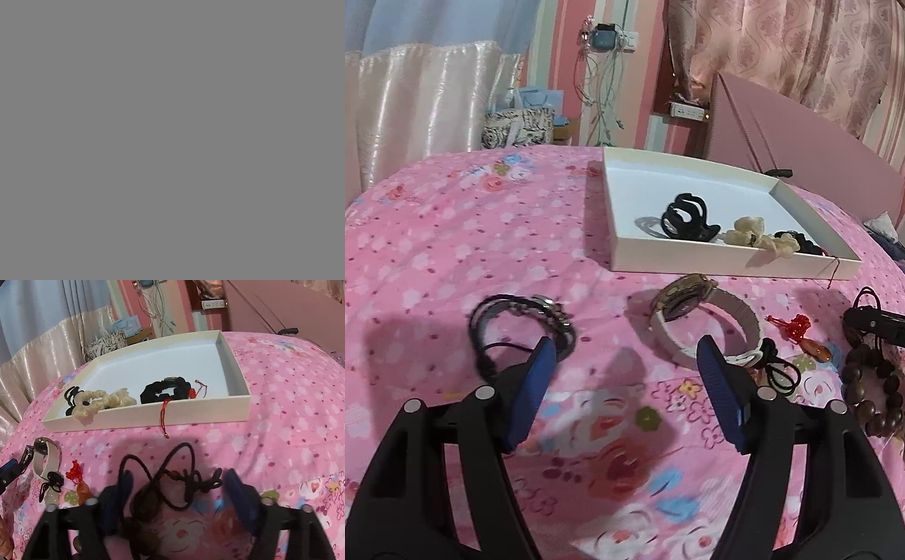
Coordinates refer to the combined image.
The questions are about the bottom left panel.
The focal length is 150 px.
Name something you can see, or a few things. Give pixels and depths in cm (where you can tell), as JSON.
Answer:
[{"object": "black cord necklace", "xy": [175, 478]}, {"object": "white tray", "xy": [237, 384], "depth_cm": 16.5}]

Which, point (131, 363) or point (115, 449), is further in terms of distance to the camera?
point (131, 363)

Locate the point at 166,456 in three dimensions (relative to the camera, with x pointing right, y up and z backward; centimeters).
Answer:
(-0.6, -3.4, -14.1)

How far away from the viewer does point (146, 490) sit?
0.391ft

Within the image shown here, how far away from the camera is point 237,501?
0.251ft

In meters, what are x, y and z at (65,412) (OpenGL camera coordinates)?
(-0.224, 0.019, -0.263)

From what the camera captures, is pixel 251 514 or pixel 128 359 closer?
pixel 251 514

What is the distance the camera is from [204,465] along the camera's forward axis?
124 mm

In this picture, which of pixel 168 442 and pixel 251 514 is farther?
pixel 168 442

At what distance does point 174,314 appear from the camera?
2.822ft

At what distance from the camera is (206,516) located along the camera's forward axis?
9.4cm

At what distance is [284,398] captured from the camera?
0.147 metres

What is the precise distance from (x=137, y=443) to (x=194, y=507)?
3.56 inches

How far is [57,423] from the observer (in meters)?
0.199

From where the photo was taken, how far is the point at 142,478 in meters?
0.130

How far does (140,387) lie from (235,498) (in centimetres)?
20.9

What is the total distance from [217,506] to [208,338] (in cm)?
31.8
